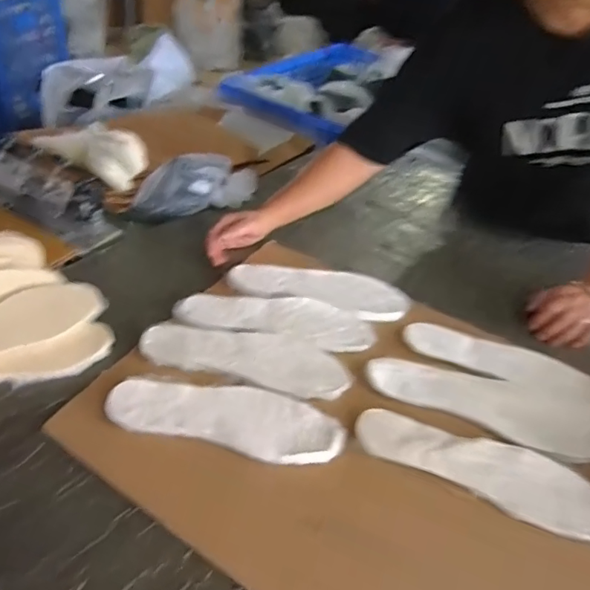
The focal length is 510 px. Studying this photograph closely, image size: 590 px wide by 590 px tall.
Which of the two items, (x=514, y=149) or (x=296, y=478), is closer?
(x=296, y=478)

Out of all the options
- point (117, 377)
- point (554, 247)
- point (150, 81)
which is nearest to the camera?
point (117, 377)

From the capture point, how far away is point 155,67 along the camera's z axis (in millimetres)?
1525

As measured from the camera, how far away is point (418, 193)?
4.024ft

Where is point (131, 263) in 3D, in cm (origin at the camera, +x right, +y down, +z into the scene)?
(-29.0, -5.4, 85.4)

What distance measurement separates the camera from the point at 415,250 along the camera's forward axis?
1.03m

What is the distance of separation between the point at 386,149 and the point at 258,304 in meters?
0.42

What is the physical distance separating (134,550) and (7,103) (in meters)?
2.61

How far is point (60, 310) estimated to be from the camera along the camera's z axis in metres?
0.69

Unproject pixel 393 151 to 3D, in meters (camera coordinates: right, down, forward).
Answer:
(0.168, -0.271, 1.055)

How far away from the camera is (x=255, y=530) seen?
0.57m

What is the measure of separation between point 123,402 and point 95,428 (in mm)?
47

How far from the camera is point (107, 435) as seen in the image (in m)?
0.59

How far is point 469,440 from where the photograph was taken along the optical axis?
2.209 feet

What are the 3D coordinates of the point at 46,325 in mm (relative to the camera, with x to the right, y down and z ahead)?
(-360, 45, 676)

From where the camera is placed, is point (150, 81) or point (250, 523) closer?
point (250, 523)

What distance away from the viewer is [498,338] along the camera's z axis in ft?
2.87

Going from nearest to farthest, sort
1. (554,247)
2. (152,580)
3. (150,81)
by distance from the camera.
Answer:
(152,580) < (554,247) < (150,81)

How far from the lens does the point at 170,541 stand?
0.53 m

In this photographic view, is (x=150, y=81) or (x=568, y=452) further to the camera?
(x=150, y=81)

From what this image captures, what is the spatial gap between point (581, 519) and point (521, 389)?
0.555ft

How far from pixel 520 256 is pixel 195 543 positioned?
0.82 m

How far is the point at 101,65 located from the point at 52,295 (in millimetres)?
1372
